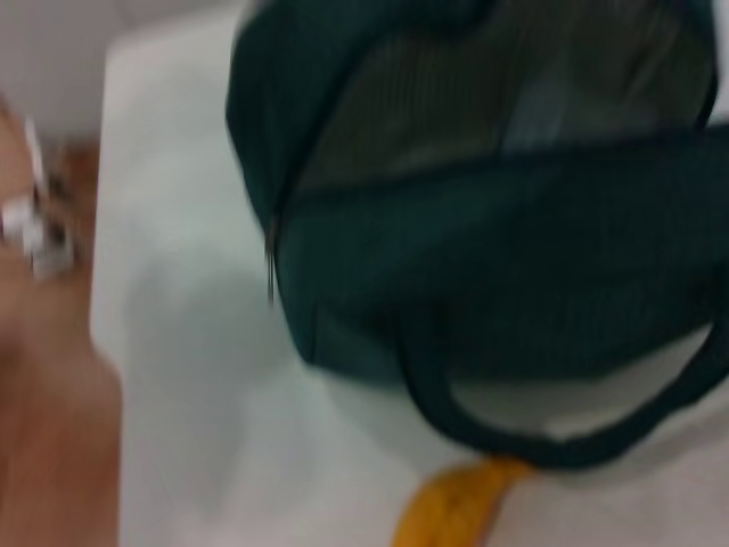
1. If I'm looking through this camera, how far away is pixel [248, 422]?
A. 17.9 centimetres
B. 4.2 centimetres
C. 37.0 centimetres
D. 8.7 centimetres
C
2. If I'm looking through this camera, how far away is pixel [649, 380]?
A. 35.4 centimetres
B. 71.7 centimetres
A
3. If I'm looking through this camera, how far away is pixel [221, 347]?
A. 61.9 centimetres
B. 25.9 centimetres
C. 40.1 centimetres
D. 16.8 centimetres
C
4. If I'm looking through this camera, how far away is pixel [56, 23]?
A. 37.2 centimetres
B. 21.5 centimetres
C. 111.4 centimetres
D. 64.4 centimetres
C
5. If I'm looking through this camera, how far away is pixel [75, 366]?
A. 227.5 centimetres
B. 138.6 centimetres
B
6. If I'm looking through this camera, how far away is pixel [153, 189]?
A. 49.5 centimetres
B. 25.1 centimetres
A
